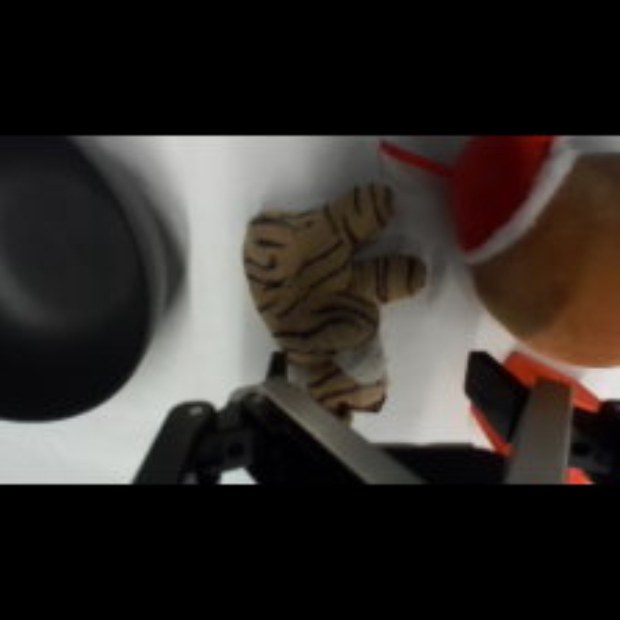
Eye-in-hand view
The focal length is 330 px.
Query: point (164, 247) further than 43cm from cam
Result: No
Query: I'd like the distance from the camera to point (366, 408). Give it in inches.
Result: 8.0in
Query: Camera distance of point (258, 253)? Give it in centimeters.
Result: 17.1cm
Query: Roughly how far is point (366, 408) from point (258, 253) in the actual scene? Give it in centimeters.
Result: 11.1cm
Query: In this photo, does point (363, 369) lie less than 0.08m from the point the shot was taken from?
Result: No
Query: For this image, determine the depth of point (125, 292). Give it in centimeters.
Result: 22.9cm
